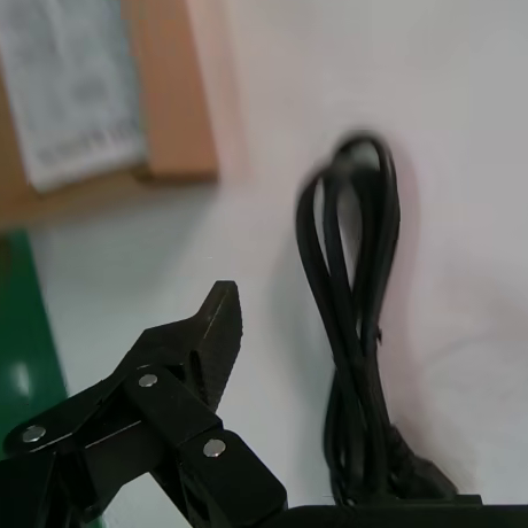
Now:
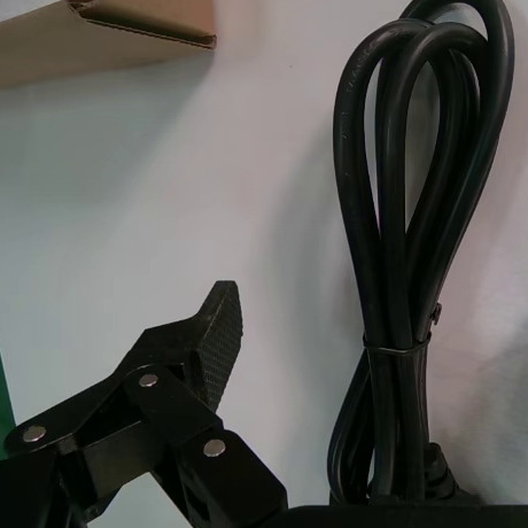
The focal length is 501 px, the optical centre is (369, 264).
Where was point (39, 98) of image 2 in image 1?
[100, 221]
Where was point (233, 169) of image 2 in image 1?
[241, 258]
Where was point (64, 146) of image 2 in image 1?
[119, 253]
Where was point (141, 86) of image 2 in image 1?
[174, 208]
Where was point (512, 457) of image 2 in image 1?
[448, 434]
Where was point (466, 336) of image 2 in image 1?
[405, 353]
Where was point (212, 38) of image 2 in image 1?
[221, 175]
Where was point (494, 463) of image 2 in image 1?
[437, 441]
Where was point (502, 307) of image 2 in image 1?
[424, 330]
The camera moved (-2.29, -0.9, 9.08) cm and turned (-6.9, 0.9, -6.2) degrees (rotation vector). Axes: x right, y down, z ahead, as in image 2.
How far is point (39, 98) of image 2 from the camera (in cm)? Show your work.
Match in image 1: (100, 221)
Lens distortion: small
Without the rotation = (100, 221) rotated by (6.9, -0.9, 6.2) degrees = (94, 128)
Parallax in x = 94 - 39 = 55 px
Pixels from centre = 94 - 369 = -275 px
Depth = (focal length · move right - pixels from centre · move ahead) / parallax = (501 · (-2.29) - (-275) · 9.08) / 55 = (-1147.29 - (-2497)) / 55 = 1349.71 / 55 = 24.5 cm
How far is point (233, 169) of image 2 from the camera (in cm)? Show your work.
Match in image 1: (241, 258)
Lens distortion: small
Without the rotation = (241, 258) rotated by (6.9, -0.9, 6.2) degrees = (236, 183)
Parallax in y = 183 - 169 = 14 px
Pixels from centre = 183 - 264 = -81 px
Depth = (focal length · move down - pixels from centre · move ahead) / parallax = (501 · (-0.9) - (-81) · 9.08) / 14 = (-450.9 - (-735.48)) / 14 = 284.58 / 14 = 20.3 cm
